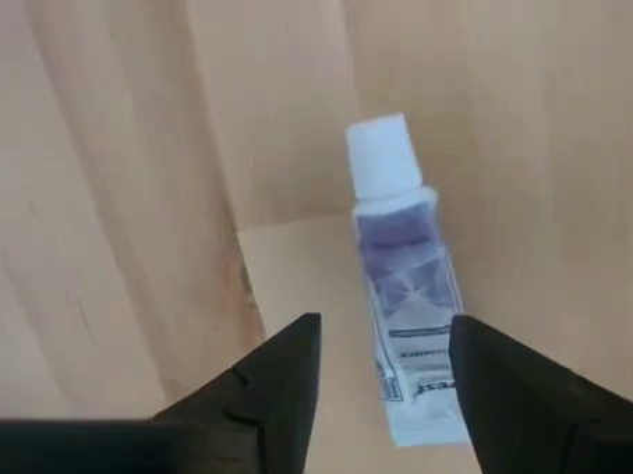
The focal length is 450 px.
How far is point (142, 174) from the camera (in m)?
0.142
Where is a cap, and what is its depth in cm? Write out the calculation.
Pixel: (385, 167)
Edges: (374, 118), (391, 196)
Size in the image = sqrt((391 - 374)^2 + (196 - 118)^2) = 80 px
Physical size ≈ 2.1 cm
Distance = focal length * physical size / size in the image = 450 * 2.1 / 80 = 11.8 cm
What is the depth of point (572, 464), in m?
0.059
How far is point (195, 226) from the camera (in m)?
0.144
